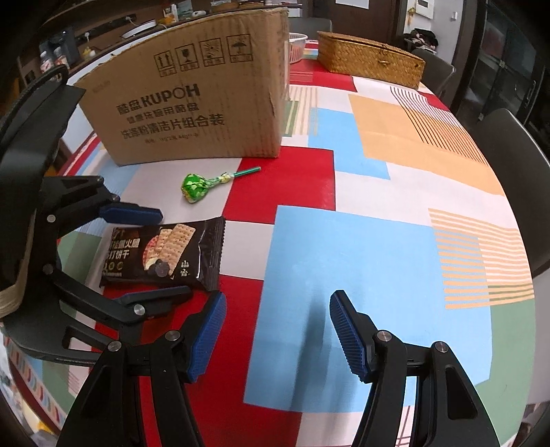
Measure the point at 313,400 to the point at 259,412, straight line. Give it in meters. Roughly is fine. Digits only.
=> 0.04
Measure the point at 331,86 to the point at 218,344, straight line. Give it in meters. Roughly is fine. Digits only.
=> 0.42
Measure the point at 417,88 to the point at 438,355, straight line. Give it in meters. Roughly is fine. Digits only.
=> 0.60
